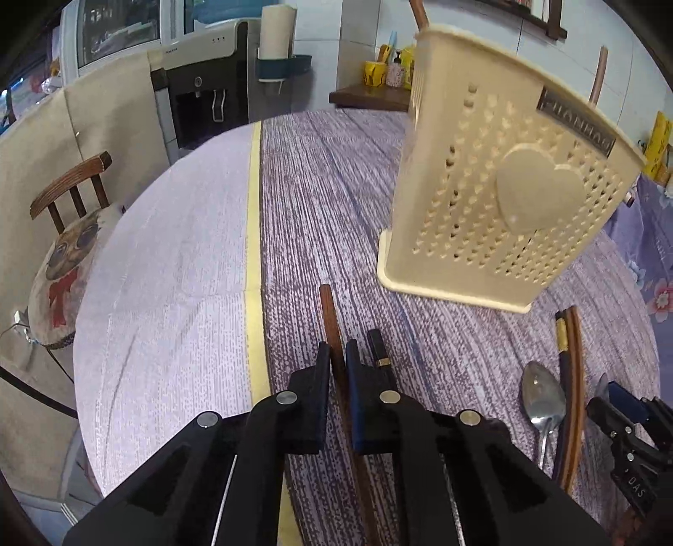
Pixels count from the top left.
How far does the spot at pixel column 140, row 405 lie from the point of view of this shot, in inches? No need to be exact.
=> ~4 inches
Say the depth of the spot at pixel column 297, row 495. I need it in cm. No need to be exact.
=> ~9 centimetres
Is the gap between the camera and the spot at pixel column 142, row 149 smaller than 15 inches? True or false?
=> false
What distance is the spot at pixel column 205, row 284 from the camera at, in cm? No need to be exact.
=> ~16 centimetres
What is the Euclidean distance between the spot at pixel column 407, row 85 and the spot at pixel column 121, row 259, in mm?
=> ~1054 millimetres
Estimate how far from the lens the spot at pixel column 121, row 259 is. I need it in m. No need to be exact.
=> ~0.17 metres
